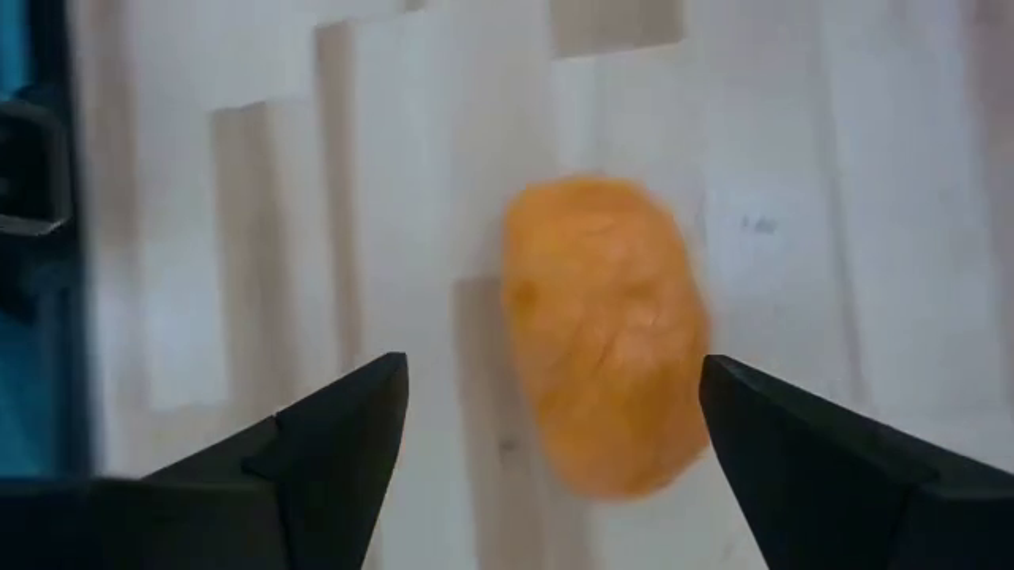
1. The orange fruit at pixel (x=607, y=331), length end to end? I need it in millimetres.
88 mm
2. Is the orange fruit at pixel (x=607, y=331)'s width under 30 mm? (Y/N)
N
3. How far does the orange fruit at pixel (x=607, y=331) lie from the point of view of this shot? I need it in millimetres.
128 mm
